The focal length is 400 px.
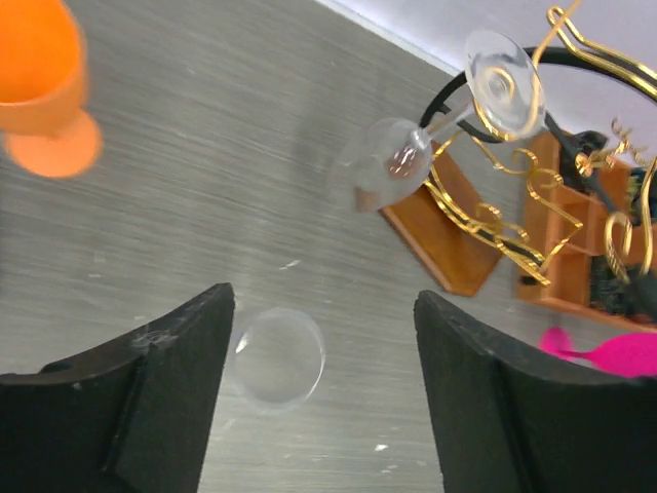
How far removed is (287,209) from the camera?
1.487ft

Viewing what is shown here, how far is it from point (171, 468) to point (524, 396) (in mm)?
80

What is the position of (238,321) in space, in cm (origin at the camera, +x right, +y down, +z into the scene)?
(-9.4, 7.6, 41.8)

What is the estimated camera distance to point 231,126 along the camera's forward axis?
0.436 meters

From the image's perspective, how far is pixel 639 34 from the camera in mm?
491

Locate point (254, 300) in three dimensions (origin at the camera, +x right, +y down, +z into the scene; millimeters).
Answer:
(-79, 55, 427)

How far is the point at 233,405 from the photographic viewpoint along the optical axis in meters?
0.406

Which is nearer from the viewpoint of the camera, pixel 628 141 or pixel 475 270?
pixel 475 270

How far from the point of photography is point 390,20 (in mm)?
534

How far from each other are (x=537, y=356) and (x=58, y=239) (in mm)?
399

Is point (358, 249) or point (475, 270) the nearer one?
point (358, 249)

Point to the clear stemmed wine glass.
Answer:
(395, 160)

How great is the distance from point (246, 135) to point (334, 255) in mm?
166

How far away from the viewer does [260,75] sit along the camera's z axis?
0.457m

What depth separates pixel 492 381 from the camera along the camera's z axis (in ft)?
0.264

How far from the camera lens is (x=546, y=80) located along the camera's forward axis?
1.954 ft

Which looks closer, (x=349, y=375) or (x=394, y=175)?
(x=394, y=175)

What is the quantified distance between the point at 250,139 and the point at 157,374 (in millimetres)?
391
